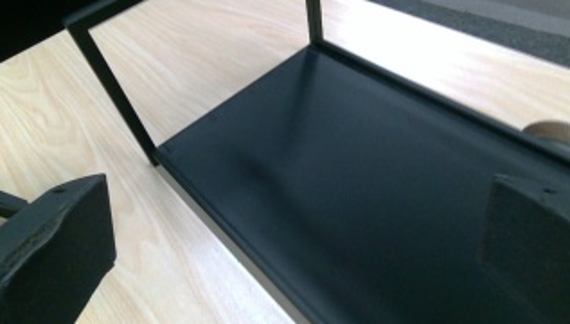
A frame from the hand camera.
From the camera, how far is the disc at (565, 139) in inches? Tell me briefly.
Answer: 10.9 inches, roughly.
From where the camera sits, does point (180, 11) lie nearer than point (416, 202)?
Answer: no
From point (472, 108), how far is the disc at (565, 139) in inches? Tell me briefly.
Answer: 2.5 inches or so.
Between point (472, 108) and point (148, 276), which is nearer the lens? Tell me briefly.
Answer: Point (148, 276) is nearer.
Camera-to-point (344, 310) range in inches? Tell me briefly.
Answer: Estimated at 8.3 inches.
